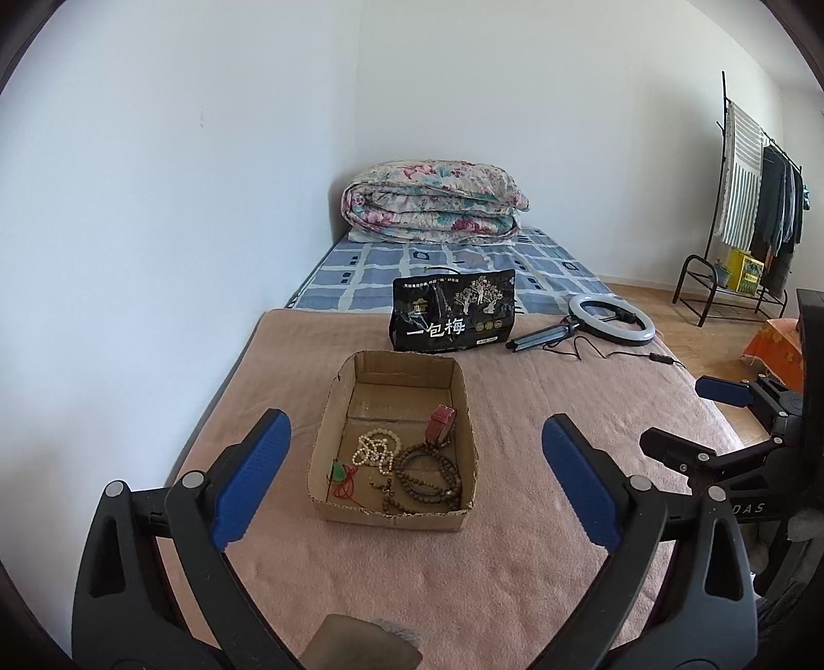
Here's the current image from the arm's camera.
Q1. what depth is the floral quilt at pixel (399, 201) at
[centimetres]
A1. 115.6 cm

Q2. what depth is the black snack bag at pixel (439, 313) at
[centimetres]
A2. 56.1 cm

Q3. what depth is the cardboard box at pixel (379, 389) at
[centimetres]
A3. 49.4 cm

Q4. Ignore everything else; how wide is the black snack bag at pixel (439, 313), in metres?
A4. 0.142 m

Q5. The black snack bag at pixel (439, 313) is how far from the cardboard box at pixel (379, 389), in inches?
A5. 6.8 in

